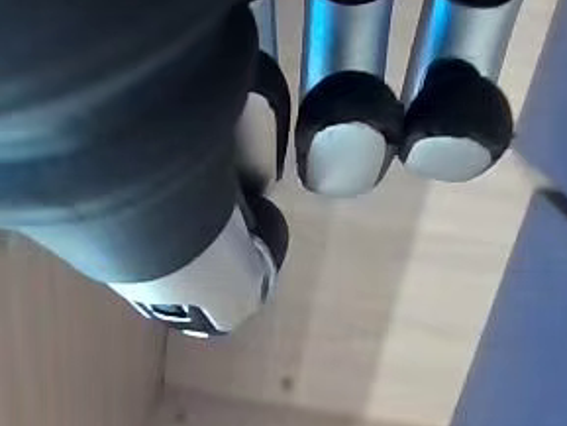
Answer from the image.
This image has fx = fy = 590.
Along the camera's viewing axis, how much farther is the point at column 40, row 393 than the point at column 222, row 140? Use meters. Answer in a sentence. Depth difference is 0.205m.
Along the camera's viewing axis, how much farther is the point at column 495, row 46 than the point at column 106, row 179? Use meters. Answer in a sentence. Depth difference is 0.058m.
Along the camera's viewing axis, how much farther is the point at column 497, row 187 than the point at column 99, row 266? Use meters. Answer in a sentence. Depth difference is 0.463m.
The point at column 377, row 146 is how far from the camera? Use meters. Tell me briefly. About 0.118m from the camera.
